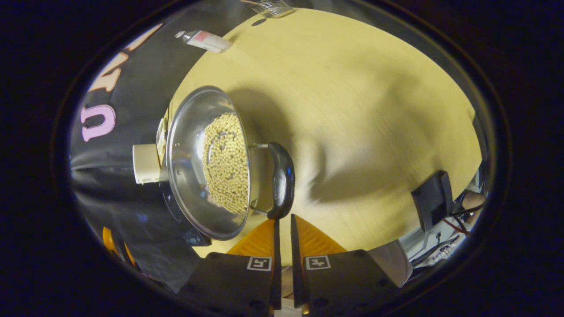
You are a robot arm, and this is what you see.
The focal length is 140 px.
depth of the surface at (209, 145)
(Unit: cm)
The estimated depth of the surface at (209, 145) from the camera is 27.9 centimetres.
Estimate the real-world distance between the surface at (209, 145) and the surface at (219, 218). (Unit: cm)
The estimated distance from the surface at (219, 218) to the surface at (209, 145) is 17.8 centimetres.
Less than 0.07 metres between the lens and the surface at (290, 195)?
no
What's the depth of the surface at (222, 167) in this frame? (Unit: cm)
The distance between the lens and the surface at (222, 167) is 26.6 centimetres.
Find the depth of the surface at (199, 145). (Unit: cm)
The surface at (199, 145) lies at roughly 28.8 centimetres from the camera.
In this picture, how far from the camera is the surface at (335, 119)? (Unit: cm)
Seen from the camera, the surface at (335, 119) lies at a depth of 16.3 centimetres.
